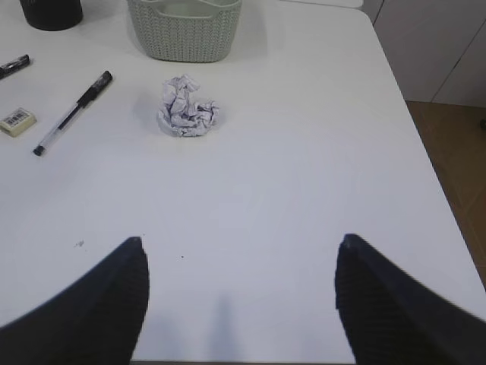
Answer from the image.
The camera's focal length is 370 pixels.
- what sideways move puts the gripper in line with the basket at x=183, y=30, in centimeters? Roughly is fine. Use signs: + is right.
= -7
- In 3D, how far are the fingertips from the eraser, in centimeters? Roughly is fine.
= 40
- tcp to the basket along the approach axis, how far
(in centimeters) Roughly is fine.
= 41
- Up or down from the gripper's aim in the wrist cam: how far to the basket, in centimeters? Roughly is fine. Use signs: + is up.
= 3
